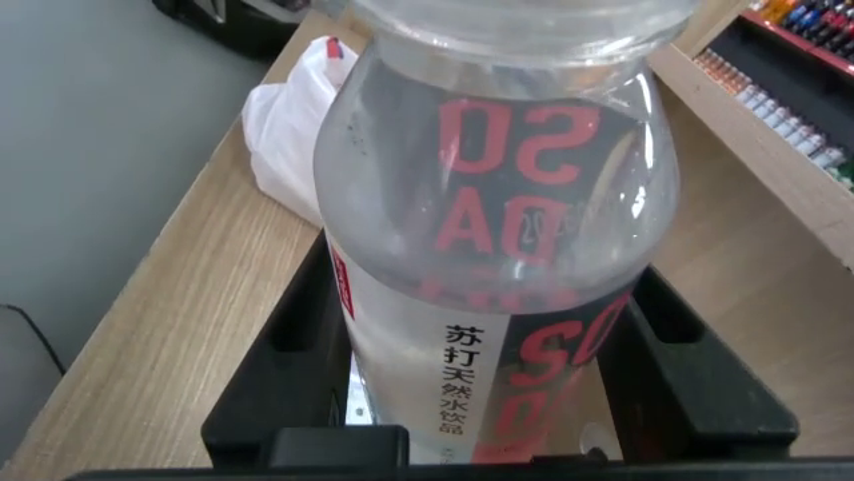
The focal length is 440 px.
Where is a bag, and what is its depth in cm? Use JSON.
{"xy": [286, 107], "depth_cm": 33.9}
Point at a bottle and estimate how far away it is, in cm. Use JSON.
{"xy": [461, 221], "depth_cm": 6.3}
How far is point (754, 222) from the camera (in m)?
0.321
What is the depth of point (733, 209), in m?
0.344
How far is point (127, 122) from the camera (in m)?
1.225
